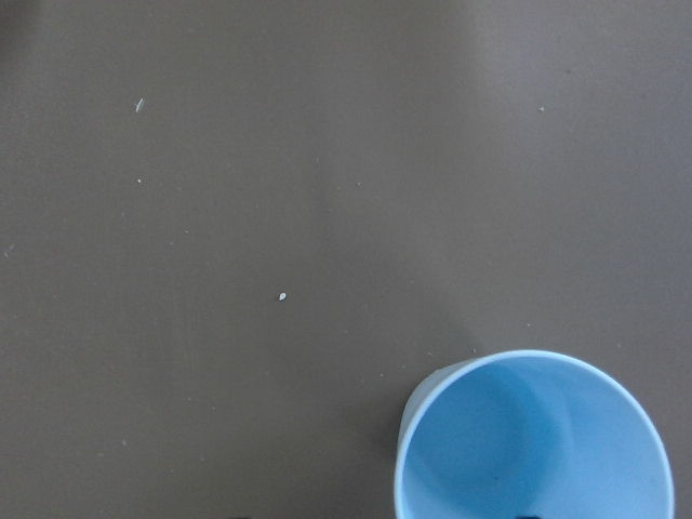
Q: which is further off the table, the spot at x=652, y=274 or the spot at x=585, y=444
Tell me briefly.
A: The one that's higher is the spot at x=585, y=444.
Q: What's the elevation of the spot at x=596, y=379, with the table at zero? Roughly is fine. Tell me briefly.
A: The spot at x=596, y=379 is 6 cm above the table.
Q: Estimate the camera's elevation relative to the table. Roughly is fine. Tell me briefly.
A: The camera is 23 cm above the table.
